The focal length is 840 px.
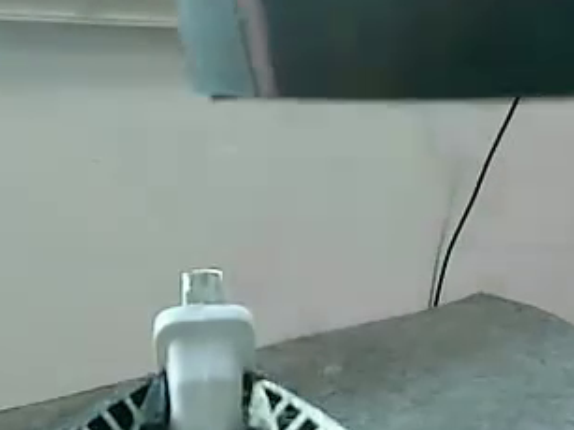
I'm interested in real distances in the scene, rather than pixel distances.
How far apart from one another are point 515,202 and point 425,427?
337 mm

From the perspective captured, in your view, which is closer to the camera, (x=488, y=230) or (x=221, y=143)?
(x=221, y=143)

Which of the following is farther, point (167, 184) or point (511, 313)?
point (511, 313)

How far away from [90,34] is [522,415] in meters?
0.411

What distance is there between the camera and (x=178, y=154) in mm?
602

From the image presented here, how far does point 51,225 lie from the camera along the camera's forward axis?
1.784ft

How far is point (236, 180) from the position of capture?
0.639 meters

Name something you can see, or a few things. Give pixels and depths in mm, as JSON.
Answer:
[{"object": "two-prong plug", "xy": [204, 361], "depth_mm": 131}]

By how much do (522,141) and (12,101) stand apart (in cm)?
51.8

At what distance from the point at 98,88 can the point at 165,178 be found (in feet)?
0.269

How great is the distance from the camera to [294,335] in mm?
717

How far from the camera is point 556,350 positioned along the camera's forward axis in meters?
0.796

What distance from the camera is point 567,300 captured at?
96.4 cm

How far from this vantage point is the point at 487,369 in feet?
2.388

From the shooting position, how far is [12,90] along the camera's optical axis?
51.4 centimetres

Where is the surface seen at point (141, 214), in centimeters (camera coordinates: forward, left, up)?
(58.9, 10.2, 0.1)

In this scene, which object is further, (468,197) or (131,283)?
(468,197)

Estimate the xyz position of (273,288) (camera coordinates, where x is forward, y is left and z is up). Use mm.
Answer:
(680, 10, -60)
